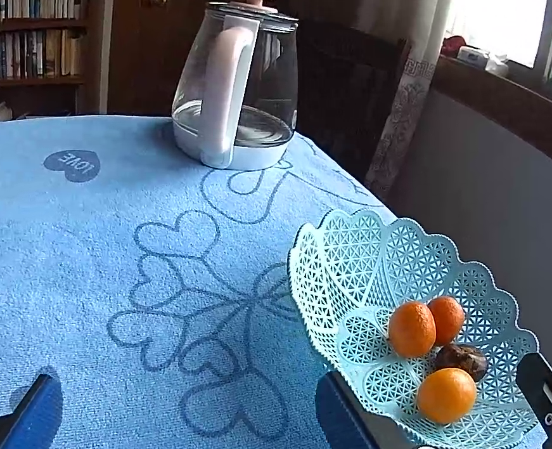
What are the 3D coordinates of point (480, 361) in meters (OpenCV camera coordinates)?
(0.154, 0.091, 0.245)

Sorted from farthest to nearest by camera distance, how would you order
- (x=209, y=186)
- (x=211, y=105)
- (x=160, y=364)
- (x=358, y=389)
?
(x=209, y=186) → (x=211, y=105) → (x=358, y=389) → (x=160, y=364)

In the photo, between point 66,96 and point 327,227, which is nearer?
point 327,227

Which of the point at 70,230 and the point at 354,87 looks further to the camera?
the point at 354,87

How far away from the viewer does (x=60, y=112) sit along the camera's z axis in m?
1.555

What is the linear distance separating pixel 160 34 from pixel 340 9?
2.867 feet

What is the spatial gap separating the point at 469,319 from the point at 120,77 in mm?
1819

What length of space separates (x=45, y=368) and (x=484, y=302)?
33.6 centimetres

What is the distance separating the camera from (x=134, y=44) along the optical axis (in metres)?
1.617

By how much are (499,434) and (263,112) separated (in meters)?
0.373

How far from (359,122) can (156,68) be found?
1.061 meters

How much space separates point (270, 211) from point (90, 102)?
1.563 metres

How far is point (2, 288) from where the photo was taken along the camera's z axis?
0.217 meters

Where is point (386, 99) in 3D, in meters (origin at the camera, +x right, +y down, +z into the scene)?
(0.334, -0.365, 1.077)

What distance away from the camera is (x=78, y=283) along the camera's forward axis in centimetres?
24.3

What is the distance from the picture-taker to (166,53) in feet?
5.533

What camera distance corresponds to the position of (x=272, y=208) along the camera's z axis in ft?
1.265

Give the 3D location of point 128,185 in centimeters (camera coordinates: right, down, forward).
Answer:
(-14.3, -4.1, 36.3)

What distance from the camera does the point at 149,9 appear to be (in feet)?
5.085

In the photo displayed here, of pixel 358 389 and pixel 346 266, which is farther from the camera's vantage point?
pixel 346 266

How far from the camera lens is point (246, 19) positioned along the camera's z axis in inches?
14.45

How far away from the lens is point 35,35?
1315 mm

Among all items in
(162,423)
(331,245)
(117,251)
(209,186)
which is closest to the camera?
(162,423)
